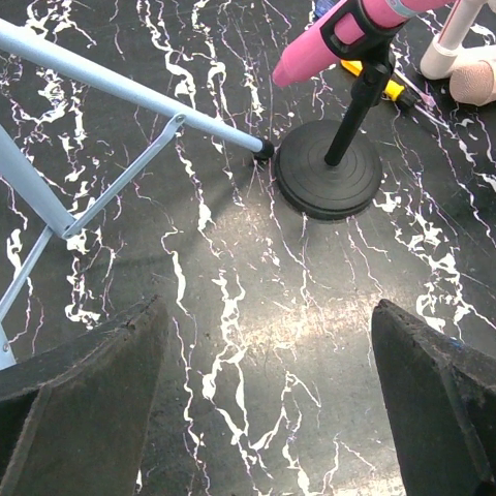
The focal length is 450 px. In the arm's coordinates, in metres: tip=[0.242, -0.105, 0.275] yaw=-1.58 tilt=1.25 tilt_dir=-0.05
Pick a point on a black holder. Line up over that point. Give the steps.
Black holder: pixel (327, 165)
Spot straight below the gripper: (238, 380)
Gap right in the picture ≈ 0.082 m
Gap up in the picture ≈ 0.208 m
Picture right, in the arm's axes = (cos(yaw), sin(yaw)) = (cos(-1.58), sin(-1.58)) = (-0.009, -1.000)
Picture up, in the arm's axes = (-sin(yaw), cos(yaw)) = (1.000, -0.009)
Move = gap right * picture right + gap up * picture up = 0.082 * (-0.009, -1.000) + 0.208 * (1.000, -0.009) = (0.207, -0.084) m
New position = tip + move = (0.242, -0.105) + (0.207, -0.084) = (0.449, -0.189) m
Length of the move = sqrt(0.207^2 + (-0.084)^2) = 0.223 m
Lined up to begin with (within 0.02 m)? 0.223 >= 0.02, so no
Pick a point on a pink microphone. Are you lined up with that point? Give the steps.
Pink microphone: pixel (309, 57)
Spot straight below the gripper: (238, 380)
Gap right in the picture ≈ 0.042 m
Gap up in the picture ≈ 0.223 m
Picture right, in the arm's axes = (cos(yaw), sin(yaw)) = (cos(-1.58), sin(-1.58)) = (-0.009, -1.000)
Picture up, in the arm's axes = (-sin(yaw), cos(yaw)) = (1.000, -0.009)
Move = gap right * picture right + gap up * picture up = 0.042 * (-0.009, -1.000) + 0.223 * (1.000, -0.009) = (0.223, -0.044) m
New position = tip + move = (0.242, -0.105) + (0.223, -0.044) = (0.465, -0.149) m
Length of the move = sqrt(0.223^2 + (-0.044)^2) = 0.227 m
Lined up (within 0.02 m)? 0.227 >= 0.02, so no
